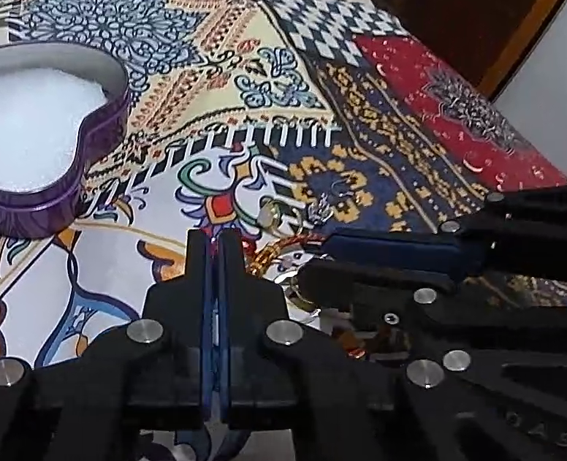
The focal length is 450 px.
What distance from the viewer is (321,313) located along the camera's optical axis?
16.7 centimetres

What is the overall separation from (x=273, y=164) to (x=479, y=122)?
0.728 feet

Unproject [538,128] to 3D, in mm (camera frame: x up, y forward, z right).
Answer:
(247, 1136, 751)

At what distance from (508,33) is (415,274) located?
1.940m

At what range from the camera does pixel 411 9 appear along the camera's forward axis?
6.564 feet

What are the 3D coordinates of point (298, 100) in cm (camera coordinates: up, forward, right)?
(7.2, 24.2, 0.9)

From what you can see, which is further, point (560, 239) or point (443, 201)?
point (443, 201)

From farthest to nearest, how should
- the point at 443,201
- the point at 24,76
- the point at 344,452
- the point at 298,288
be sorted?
1. the point at 443,201
2. the point at 24,76
3. the point at 298,288
4. the point at 344,452

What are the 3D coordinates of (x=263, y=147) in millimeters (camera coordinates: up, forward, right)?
(38, 207, -9)

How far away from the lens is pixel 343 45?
1.071ft

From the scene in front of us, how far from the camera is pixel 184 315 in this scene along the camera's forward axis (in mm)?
91

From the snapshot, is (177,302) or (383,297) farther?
(383,297)

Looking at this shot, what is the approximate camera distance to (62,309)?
0.160m

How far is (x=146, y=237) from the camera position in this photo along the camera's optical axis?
0.167 meters

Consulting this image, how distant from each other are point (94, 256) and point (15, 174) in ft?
0.158

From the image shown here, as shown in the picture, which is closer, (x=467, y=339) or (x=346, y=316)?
(x=467, y=339)

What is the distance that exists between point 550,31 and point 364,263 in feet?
4.113

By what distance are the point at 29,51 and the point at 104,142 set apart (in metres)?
0.065

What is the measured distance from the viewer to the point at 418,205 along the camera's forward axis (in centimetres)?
22.0

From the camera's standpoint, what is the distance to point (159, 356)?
80mm

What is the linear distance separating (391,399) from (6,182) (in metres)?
0.161

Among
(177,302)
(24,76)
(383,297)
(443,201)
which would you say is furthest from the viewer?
(443,201)

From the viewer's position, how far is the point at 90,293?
6.14 inches
